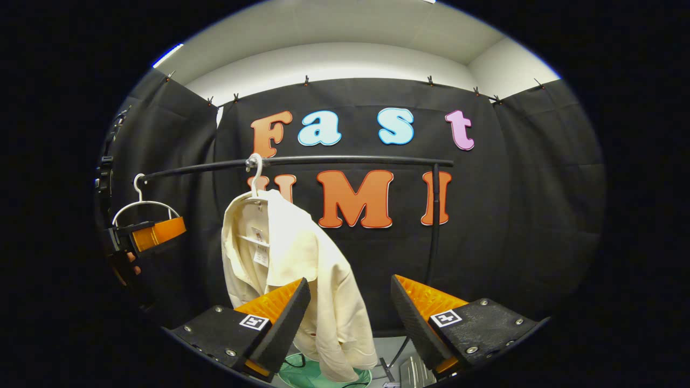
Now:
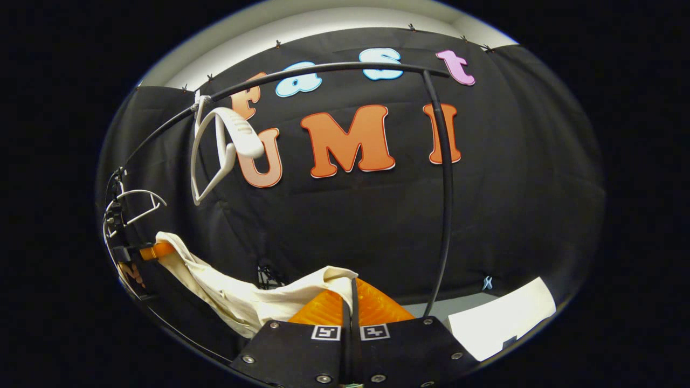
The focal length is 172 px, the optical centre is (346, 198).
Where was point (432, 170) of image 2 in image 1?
[422, 230]
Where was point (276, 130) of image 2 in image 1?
[293, 177]
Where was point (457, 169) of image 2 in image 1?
[444, 228]
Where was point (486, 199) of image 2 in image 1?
[467, 252]
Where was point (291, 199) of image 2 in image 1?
hidden
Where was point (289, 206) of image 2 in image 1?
hidden
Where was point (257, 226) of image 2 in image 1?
hidden
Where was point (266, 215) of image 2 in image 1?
hidden
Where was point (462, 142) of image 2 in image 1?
[451, 206]
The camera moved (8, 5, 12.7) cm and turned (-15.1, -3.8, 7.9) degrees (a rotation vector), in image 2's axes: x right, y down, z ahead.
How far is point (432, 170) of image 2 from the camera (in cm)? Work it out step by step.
In image 1: (422, 230)
Lens distortion: too large to triangulate
Depth ≈ 70.2 cm
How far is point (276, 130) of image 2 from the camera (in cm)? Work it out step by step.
In image 1: (293, 177)
Lens distortion: too large to triangulate
Depth ≈ 69.1 cm
